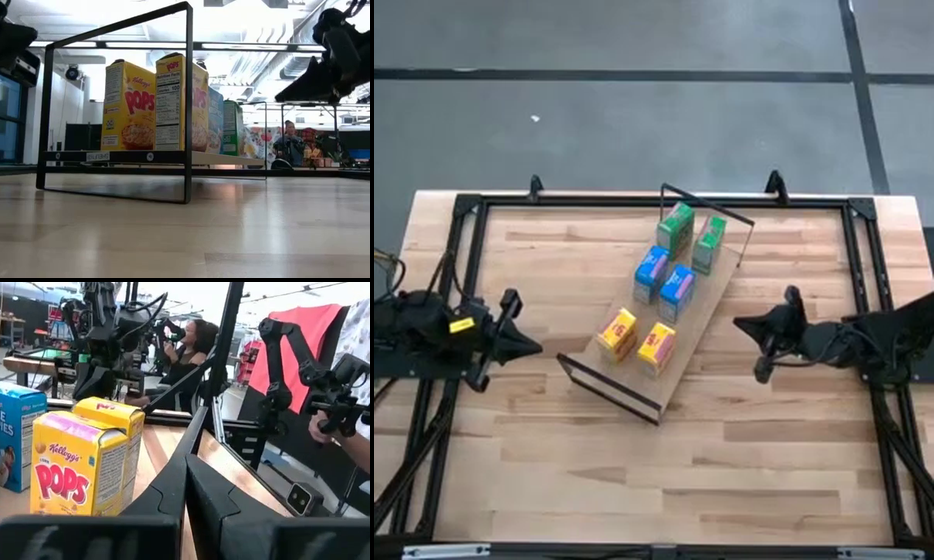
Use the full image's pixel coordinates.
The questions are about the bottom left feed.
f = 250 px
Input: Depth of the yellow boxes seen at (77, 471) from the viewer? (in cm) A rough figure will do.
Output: The depth is 20 centimeters.
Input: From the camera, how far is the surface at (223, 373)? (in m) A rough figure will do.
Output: Roughly 0.77 meters from the viewpoint.
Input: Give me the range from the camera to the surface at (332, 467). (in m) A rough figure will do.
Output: It's 2.66 meters away.
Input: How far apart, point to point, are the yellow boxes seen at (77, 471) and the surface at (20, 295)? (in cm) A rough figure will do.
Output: That's roughly 512 centimeters.
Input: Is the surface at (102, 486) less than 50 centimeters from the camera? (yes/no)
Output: Yes
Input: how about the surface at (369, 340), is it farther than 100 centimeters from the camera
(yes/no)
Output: Yes
